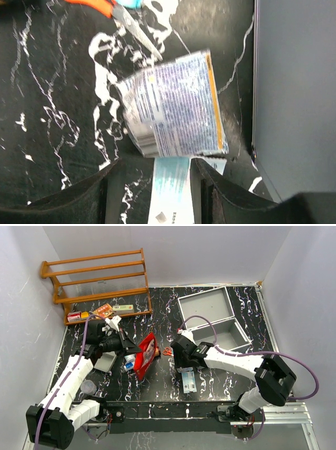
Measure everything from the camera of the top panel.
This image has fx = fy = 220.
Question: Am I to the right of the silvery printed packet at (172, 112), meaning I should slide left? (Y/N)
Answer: N

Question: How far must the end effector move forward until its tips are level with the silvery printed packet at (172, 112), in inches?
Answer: 1.3

